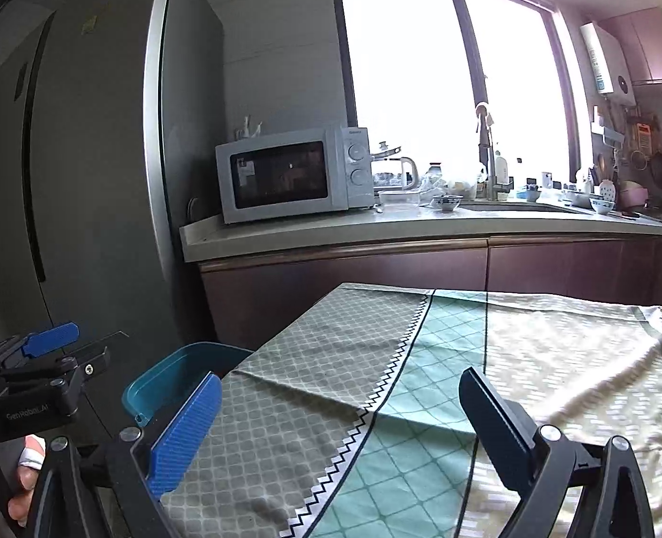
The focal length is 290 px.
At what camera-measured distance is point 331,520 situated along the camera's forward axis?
12.9 centimetres

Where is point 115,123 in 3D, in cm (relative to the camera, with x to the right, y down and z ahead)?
(-49.0, -34.4, 46.9)

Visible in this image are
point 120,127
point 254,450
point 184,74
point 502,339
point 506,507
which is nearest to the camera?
point 506,507

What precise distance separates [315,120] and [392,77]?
1.546 ft

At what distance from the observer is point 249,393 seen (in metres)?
0.257

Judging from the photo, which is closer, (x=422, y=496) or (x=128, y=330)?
(x=422, y=496)

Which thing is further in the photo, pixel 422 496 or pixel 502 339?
pixel 502 339

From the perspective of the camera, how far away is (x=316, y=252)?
2.195 ft

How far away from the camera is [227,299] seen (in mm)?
696

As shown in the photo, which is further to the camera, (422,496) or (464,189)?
(464,189)

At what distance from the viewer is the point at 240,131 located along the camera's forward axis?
92.9 centimetres

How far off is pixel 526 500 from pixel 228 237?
703 millimetres

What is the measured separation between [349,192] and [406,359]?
0.627m

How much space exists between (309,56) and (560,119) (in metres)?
1.492

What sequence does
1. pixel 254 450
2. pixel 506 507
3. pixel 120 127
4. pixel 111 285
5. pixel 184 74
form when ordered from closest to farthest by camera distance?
pixel 506 507
pixel 254 450
pixel 120 127
pixel 111 285
pixel 184 74

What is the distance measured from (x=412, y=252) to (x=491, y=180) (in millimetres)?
754

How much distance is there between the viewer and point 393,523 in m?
0.123

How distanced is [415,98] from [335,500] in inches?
58.47

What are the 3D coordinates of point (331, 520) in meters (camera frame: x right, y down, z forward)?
(-0.001, 0.152, 0.129)

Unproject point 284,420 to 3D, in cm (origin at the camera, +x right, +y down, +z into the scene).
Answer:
(-4.1, 12.7, 22.2)

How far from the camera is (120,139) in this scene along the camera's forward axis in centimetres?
48.3

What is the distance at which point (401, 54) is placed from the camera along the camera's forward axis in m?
1.124

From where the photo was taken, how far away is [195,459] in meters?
0.177
